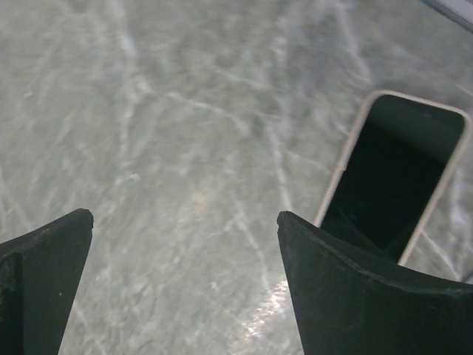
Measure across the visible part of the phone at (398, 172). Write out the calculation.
Physical span: about 8.2 cm
Opposite edges: (344, 148), (441, 192)
Apparent span = sqrt((441 - 344)^2 + (192 - 148)^2) = 107 px
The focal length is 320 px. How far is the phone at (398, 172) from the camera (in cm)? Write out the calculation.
Distance from the camera = focal length * physical span / apparent span = 320 * 8.2 / 107 = 24.5 cm
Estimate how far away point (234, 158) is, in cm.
29.8
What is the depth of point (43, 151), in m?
0.36
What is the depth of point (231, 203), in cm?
30.6
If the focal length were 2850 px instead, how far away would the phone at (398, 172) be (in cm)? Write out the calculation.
Distance from the camera = focal length * physical span / apparent span = 2850 * 8.2 / 107 = 218.4 cm
